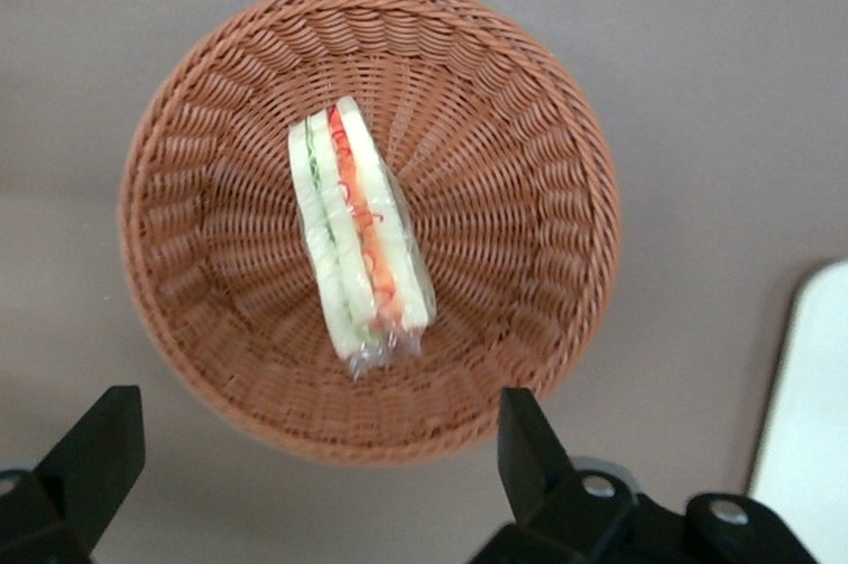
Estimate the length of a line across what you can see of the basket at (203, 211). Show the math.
Physical size ≈ 29.0 cm
Edge pixels: (170, 361), (569, 80)
Size in the image = sqrt((569 - 170)^2 + (361 - 80)^2) = 488 px
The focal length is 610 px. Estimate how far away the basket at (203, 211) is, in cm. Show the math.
Depth = focal length * physical size / size in the image = 610 * 29.0 / 488 = 36.2 cm
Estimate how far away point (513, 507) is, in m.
0.13
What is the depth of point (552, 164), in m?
0.37
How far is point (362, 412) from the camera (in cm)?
39.9
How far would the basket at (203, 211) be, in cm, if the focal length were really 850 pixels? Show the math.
Depth = focal length * physical size / size in the image = 850 * 29.0 / 488 = 50.5 cm
